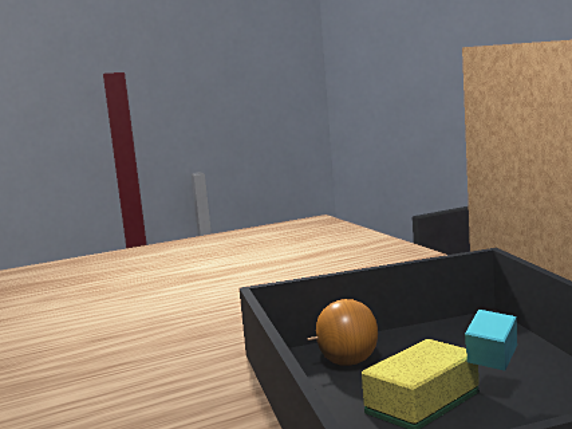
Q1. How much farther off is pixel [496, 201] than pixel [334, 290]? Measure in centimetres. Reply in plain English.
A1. Looks like 75 cm.

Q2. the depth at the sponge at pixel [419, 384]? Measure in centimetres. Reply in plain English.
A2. Approximately 60 cm.

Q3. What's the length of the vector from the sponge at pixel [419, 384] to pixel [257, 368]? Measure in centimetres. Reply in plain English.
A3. ~19 cm

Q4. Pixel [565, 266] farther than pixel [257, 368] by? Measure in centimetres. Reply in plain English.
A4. My estimate is 66 cm.

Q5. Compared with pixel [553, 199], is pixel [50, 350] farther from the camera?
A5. nope

